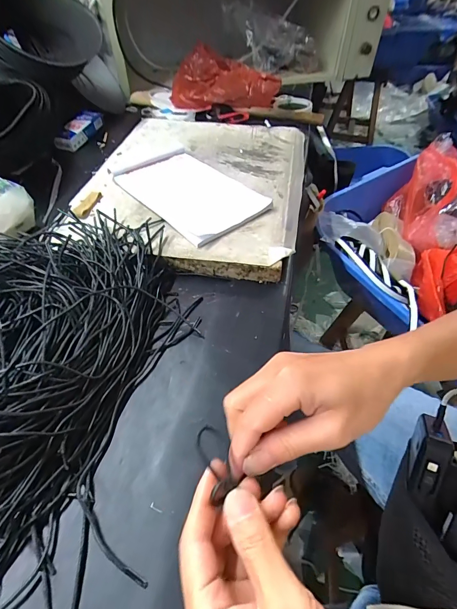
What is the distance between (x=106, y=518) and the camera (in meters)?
0.244

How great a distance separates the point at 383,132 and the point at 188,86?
5.808 feet

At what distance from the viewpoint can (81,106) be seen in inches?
26.77

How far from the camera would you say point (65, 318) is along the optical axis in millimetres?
313

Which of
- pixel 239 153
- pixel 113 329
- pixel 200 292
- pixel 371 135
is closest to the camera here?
pixel 113 329

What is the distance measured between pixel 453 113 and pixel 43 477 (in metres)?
2.446

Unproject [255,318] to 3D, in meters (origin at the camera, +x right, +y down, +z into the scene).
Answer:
(0.028, 0.015, 0.365)

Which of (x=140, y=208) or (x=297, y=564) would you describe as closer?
(x=140, y=208)

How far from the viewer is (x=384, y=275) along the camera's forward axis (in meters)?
0.625

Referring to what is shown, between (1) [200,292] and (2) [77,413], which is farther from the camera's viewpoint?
(1) [200,292]

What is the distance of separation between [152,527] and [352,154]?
82.54 inches

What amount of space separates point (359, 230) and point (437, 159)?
320mm

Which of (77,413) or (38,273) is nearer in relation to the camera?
(77,413)

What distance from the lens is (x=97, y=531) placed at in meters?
0.237

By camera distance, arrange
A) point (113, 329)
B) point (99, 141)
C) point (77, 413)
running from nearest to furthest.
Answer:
point (77, 413) → point (113, 329) → point (99, 141)

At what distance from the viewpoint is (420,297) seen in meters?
0.582

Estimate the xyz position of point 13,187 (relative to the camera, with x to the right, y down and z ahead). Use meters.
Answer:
(-0.269, -0.147, 0.427)

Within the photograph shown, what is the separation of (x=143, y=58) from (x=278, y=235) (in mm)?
851

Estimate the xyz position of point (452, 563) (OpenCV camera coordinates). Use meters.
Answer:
(0.172, 0.199, 0.262)

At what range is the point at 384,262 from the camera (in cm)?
62.5

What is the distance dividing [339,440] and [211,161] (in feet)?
1.556

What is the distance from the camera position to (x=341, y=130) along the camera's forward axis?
81.94 inches

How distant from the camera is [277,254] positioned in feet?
1.301
